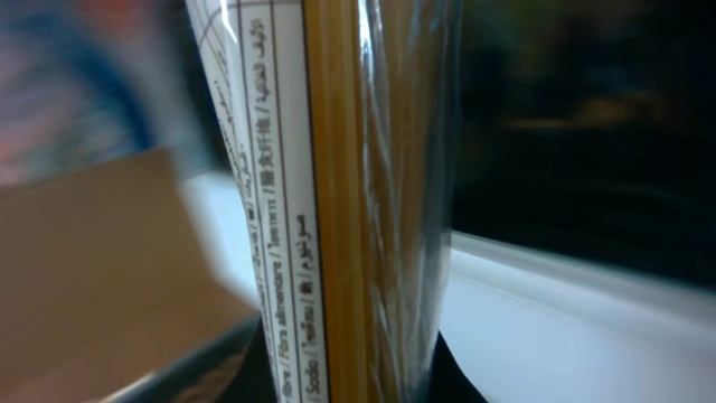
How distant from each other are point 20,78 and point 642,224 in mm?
1318

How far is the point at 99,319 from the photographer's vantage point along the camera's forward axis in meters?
1.011

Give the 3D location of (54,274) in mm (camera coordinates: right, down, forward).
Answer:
(-780, 195, 933)

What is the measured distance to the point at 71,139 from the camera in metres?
1.012

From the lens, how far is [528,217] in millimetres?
455

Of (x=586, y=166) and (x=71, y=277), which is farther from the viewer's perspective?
(x=71, y=277)

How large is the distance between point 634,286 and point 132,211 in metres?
1.129

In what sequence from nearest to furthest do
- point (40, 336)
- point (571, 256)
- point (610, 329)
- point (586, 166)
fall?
point (610, 329), point (571, 256), point (586, 166), point (40, 336)

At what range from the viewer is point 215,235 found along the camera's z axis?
46.75 inches

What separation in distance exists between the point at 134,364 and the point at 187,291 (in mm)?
266

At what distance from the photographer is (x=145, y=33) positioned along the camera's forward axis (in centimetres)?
101.1

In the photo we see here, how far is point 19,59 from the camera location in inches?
35.78

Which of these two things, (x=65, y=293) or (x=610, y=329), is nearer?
(x=610, y=329)

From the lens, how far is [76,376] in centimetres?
92.4

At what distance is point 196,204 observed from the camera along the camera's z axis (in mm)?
1134

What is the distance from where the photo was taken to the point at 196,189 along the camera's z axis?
1.128 metres

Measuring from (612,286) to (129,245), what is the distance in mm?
1128

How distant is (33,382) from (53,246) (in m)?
0.357

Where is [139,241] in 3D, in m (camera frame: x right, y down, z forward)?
(-0.626, 0.120, 1.048)

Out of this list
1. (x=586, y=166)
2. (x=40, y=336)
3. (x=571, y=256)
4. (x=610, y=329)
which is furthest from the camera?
(x=40, y=336)

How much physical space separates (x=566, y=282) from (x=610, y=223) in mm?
81

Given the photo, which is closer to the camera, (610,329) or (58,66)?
(610,329)

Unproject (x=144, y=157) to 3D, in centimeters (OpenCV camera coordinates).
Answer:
(-59.6, -12.1, 102.6)
